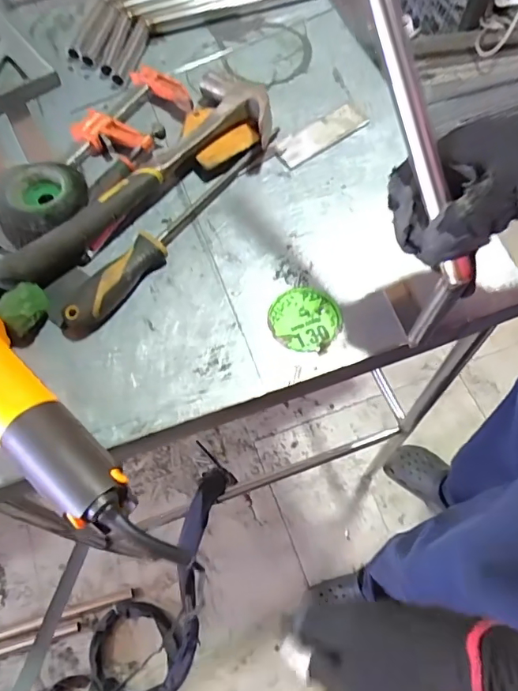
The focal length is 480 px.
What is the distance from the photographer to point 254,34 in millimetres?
621

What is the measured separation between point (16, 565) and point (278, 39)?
1247 millimetres

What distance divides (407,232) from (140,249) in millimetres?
242

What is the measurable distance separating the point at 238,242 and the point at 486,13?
2144 mm

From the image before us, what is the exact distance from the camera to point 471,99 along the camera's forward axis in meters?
1.883

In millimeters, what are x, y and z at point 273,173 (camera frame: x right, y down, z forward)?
(15, -182, 523)

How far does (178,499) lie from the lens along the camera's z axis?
122.2 centimetres

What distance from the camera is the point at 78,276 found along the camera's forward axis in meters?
0.459

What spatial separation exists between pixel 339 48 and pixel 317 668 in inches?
26.37

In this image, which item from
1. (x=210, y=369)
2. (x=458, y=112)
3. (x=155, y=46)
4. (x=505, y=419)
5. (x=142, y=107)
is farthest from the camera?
(x=458, y=112)

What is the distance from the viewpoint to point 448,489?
1.116 meters

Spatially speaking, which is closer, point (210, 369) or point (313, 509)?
point (210, 369)

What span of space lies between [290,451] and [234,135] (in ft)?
3.014

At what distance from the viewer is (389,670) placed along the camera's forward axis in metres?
0.368

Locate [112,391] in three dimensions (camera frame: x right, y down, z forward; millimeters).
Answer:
(-128, 40, 415)

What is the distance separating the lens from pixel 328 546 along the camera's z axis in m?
1.166

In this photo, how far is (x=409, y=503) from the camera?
3.861 feet

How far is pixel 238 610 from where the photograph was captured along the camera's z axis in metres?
1.088

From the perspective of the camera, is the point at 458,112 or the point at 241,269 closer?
the point at 241,269

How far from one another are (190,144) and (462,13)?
7.012ft

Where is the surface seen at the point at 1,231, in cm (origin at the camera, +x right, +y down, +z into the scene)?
(-25.0, -11.0, 46.6)

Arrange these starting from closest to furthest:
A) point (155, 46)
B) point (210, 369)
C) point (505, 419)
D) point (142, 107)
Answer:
point (210, 369) < point (142, 107) < point (155, 46) < point (505, 419)

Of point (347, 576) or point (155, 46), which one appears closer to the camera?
point (155, 46)
